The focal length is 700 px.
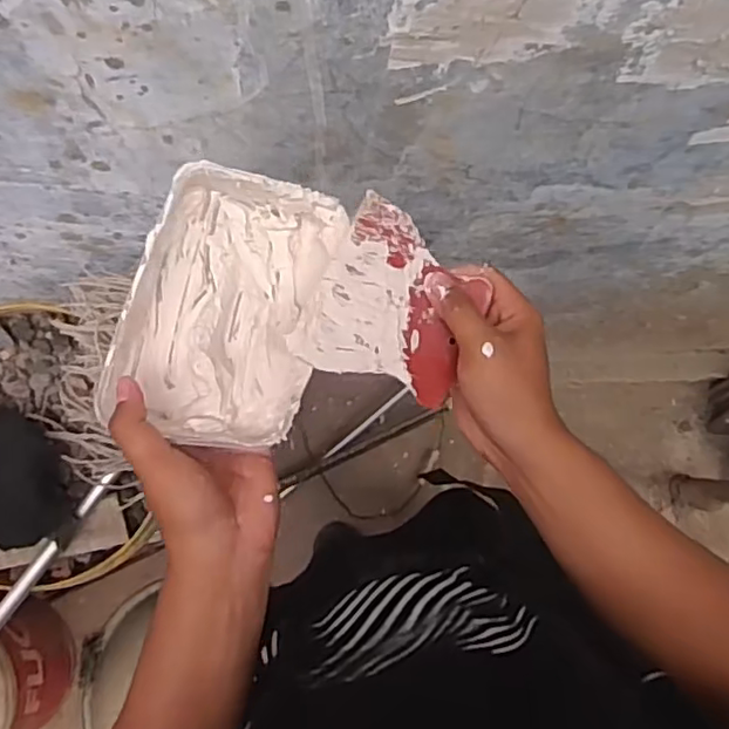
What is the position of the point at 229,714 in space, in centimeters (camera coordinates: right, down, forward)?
(-7.9, 20.5, 40.7)

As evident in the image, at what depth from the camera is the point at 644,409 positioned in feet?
4.90

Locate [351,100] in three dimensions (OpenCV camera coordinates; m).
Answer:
(-0.010, -0.196, 0.514)

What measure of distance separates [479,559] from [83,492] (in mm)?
465

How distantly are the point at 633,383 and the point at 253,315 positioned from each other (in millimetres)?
1198

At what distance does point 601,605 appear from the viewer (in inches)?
16.54

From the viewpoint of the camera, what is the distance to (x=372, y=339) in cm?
44.3

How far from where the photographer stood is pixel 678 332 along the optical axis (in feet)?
3.93

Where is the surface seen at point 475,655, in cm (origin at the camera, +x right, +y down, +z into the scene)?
(5.8, 15.3, 36.5)

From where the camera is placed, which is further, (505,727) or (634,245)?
(634,245)

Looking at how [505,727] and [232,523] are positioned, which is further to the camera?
[232,523]

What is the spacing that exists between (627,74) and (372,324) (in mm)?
258

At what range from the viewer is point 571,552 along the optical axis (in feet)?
1.41

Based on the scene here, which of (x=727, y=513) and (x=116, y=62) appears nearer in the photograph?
(x=116, y=62)

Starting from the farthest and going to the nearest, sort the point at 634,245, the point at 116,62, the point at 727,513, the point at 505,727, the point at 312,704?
the point at 727,513 > the point at 634,245 > the point at 116,62 > the point at 312,704 > the point at 505,727

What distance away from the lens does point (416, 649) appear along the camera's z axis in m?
0.38

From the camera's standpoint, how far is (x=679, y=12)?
43.0cm

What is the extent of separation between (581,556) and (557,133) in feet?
1.12

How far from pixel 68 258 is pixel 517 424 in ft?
1.94

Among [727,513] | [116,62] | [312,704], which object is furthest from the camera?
[727,513]

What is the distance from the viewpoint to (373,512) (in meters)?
1.49

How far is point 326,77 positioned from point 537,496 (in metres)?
0.32

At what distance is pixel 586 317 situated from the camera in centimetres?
111.7
